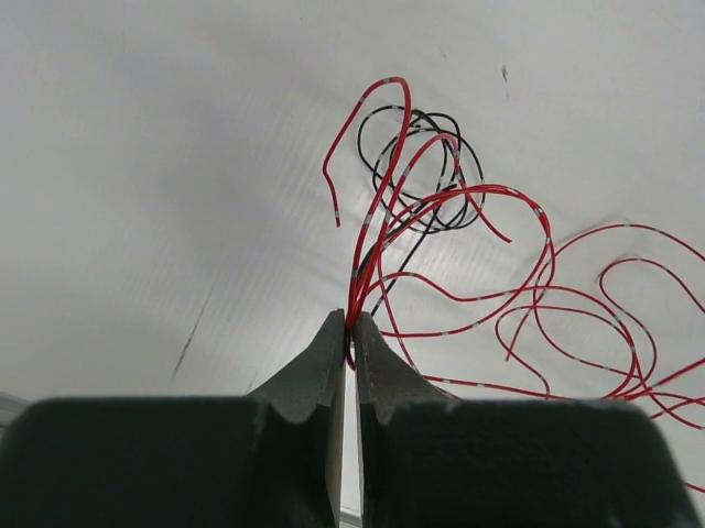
Of the spot at pixel (126, 260) and the spot at pixel (69, 462), the camera is closer to the spot at pixel (69, 462).
The Euclidean distance from the spot at pixel (126, 260) to the spot at pixel (521, 52) measures 23.0cm.
The estimated distance from the spot at pixel (639, 352) to the spot at pixel (426, 19) is 23.9cm.
When the spot at pixel (658, 229) and the spot at pixel (618, 30) are compared by camera distance, the farther is the spot at pixel (658, 229).
Relative to the camera, the spot at pixel (639, 352) sits at a depth of 26.9cm.
The distance from the camera to the spot at pixel (521, 52) is 21.3cm.
distance from the spot at pixel (618, 30) to the spot at pixel (69, 462) is roughly 28.3cm
The distance between the lens and the spot at pixel (426, 19) is 20.6cm.
